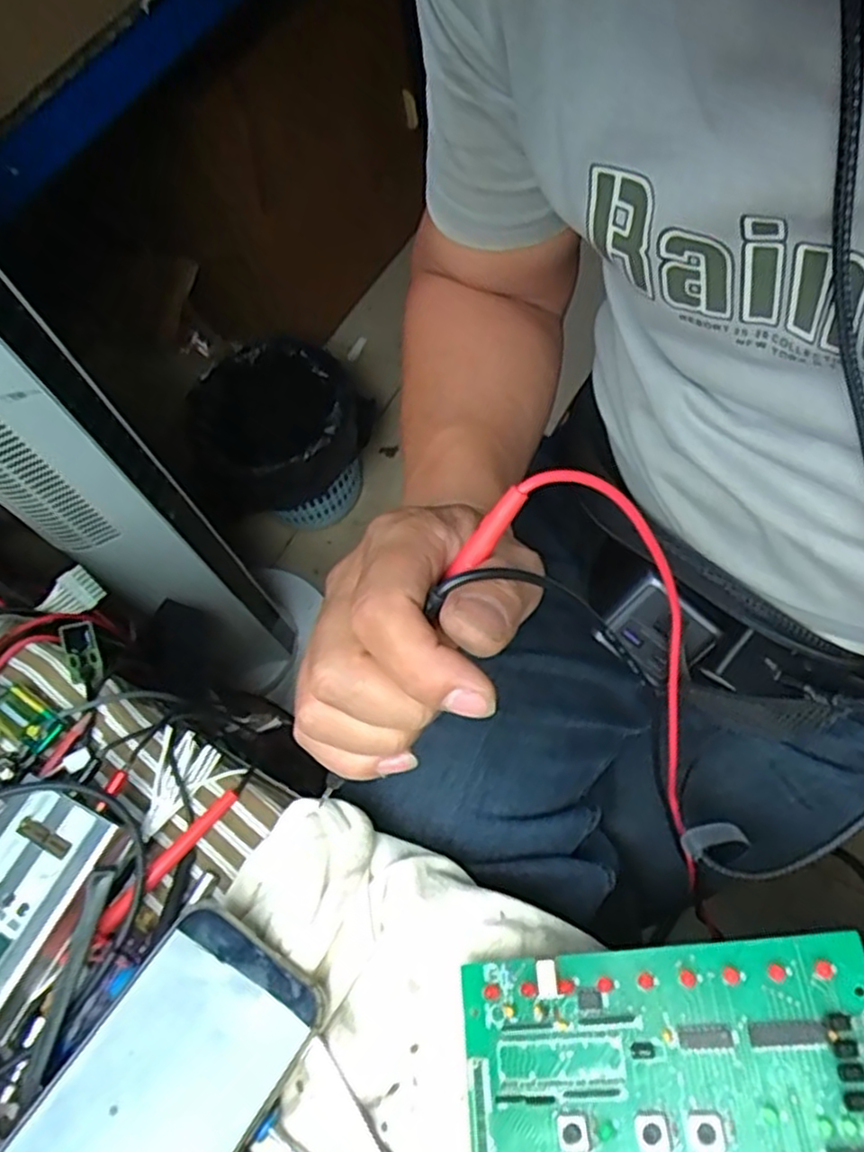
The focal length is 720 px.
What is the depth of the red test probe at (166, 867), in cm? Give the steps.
Opposite edges: (233, 788), (95, 936)
Actual span: about 10.3 cm
Span in pixels = sqrt((233 - 95)^2 + (936 - 788)^2) = 202 px
Depth = focal length * actual span / span in pixels = 720 * 10.3 / 202 = 36.7 cm
